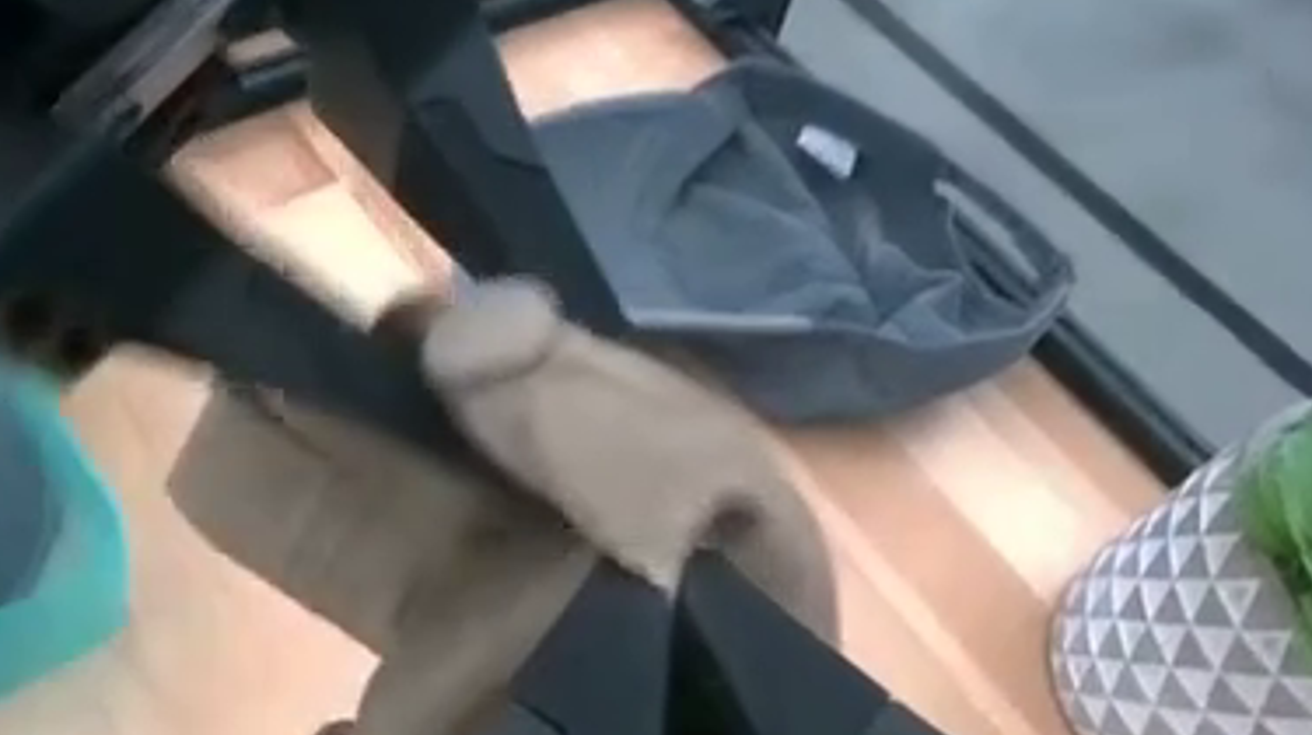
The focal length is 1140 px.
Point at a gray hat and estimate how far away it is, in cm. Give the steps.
Position in the image: (767, 208)
Edges: (573, 108), (994, 372)
Size in the image = sqrt((994 - 573)^2 + (372 - 108)^2) = 497 px
Physical size: about 23.7 cm
Distance from the camera = focal length * physical size / size in the image = 1140 * 23.7 / 497 = 54.4 cm
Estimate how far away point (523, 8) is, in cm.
64.4
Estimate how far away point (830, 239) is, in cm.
56.3
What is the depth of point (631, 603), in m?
0.09
